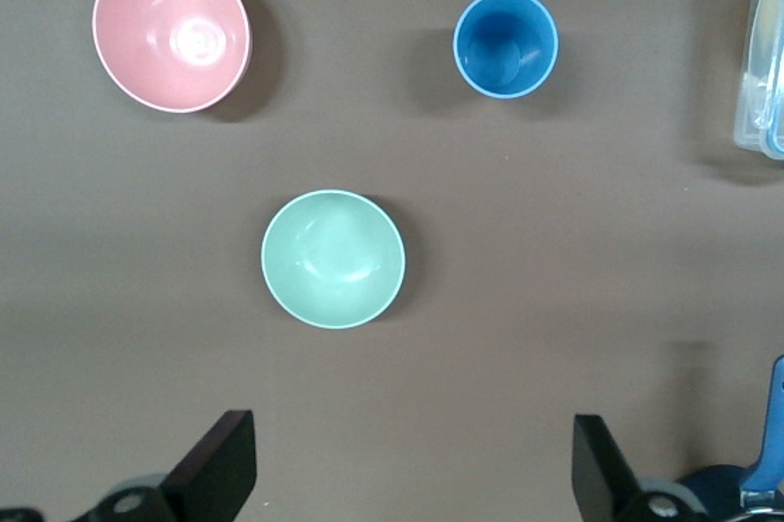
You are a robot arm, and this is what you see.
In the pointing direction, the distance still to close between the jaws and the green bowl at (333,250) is 40.2 cm.
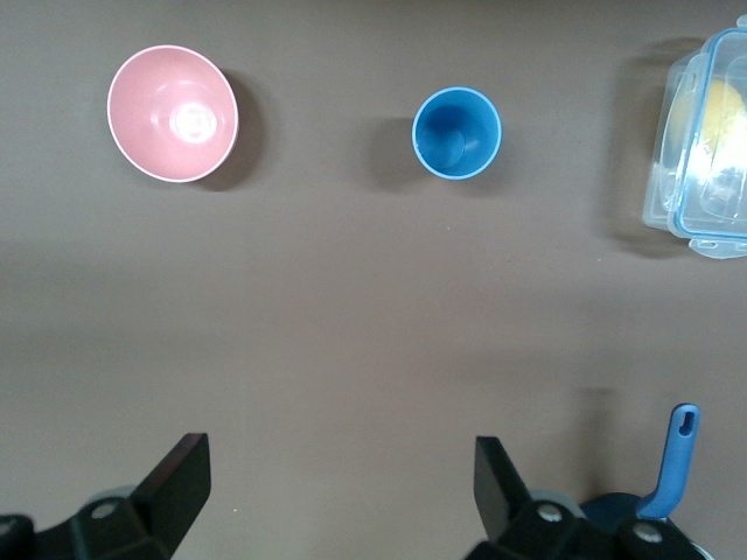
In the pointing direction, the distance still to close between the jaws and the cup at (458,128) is 36.5 cm.
